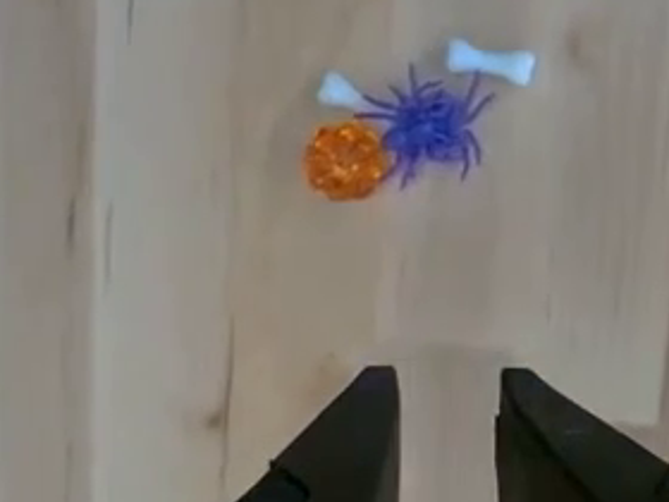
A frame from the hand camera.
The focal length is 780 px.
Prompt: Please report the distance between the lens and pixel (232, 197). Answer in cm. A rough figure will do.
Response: 24 centimetres from the camera.

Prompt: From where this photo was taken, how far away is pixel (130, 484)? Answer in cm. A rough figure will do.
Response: I'd say 25 centimetres.

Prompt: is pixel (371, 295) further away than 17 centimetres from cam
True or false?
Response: True

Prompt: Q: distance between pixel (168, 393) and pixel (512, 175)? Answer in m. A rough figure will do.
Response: Around 0.13 metres, point to point.

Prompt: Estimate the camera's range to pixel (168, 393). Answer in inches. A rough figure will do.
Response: The camera is 10 inches from pixel (168, 393).

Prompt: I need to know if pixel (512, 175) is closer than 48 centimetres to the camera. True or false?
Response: True

